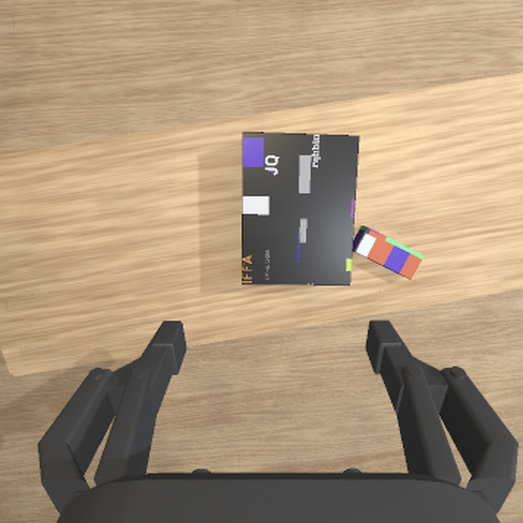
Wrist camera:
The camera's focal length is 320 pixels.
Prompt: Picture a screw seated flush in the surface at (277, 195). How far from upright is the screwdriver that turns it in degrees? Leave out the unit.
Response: 0

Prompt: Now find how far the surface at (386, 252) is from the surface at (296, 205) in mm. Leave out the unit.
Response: 99

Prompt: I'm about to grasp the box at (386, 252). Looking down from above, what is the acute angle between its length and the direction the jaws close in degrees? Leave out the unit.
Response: 27

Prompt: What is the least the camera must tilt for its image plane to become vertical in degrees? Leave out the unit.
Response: 81

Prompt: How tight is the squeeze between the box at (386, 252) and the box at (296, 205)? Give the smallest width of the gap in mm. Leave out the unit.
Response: 8

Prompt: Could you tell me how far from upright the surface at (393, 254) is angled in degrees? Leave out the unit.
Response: 90

